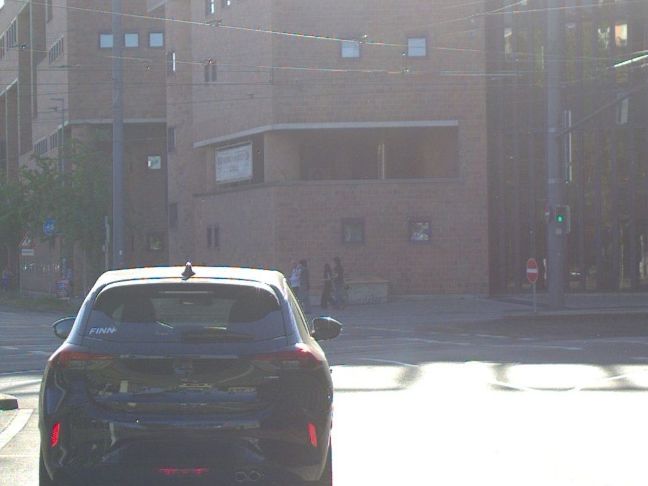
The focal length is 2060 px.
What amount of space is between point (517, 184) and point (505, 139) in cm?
170

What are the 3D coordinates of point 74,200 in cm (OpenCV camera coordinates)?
(-960, -161, 7910)

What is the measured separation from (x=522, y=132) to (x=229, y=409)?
64.6 m

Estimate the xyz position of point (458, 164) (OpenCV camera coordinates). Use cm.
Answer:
(499, -288, 7690)

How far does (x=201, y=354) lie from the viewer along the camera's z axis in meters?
11.3

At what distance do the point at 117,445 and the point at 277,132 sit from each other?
67.2m

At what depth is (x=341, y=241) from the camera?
74770mm

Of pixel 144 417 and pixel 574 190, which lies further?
pixel 574 190

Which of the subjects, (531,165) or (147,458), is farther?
(531,165)

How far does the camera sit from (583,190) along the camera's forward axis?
242 feet

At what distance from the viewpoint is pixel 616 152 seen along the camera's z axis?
241 ft

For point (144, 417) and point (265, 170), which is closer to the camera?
point (144, 417)

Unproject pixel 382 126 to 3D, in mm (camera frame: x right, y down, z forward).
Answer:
(2104, -4201, 75044)

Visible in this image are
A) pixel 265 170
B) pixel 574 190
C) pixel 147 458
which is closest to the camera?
pixel 147 458

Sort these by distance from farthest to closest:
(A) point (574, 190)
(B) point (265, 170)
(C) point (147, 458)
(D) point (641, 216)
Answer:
(B) point (265, 170)
(D) point (641, 216)
(A) point (574, 190)
(C) point (147, 458)

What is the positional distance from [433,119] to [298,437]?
6389 centimetres

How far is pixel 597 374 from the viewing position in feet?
89.4

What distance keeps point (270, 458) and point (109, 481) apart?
914 millimetres

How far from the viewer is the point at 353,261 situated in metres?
74.8

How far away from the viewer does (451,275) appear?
74799 millimetres

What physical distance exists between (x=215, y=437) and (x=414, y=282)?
6378cm

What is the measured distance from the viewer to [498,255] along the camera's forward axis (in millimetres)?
74721

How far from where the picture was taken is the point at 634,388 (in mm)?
24626
